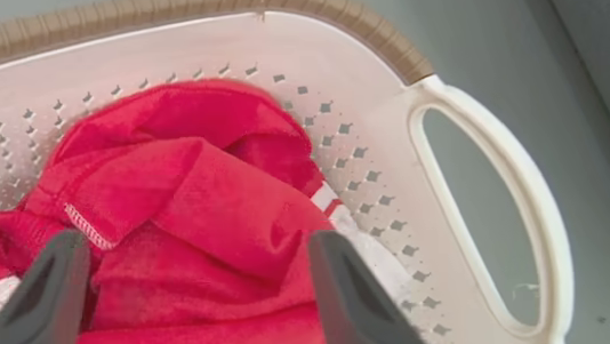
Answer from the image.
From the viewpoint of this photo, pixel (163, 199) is 21.5 cm away.
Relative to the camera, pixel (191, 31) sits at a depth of 21.2 cm.
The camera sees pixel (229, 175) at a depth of 21.5 cm.
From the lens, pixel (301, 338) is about 21.1 cm away.
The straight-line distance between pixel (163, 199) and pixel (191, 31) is 6.6 cm.
